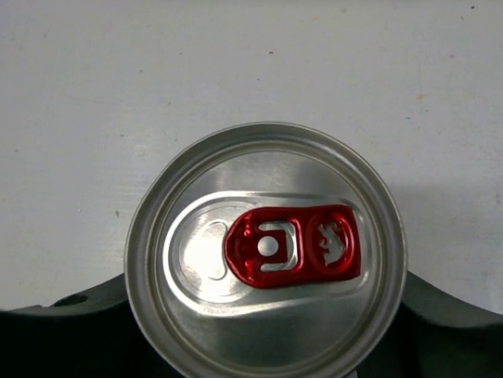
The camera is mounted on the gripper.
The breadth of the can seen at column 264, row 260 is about 0.060 m.
